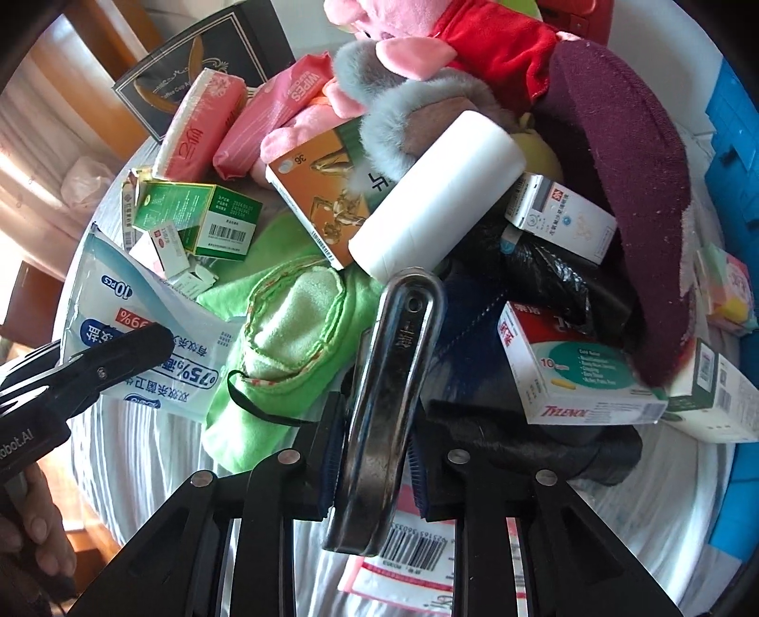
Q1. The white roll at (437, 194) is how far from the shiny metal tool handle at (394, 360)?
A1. 3.3 in

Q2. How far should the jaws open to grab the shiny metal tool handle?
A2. 0.8 in

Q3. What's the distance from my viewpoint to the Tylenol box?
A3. 4.3 in

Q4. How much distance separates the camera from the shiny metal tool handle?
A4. 3.6 in

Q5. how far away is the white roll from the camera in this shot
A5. 5.0 in

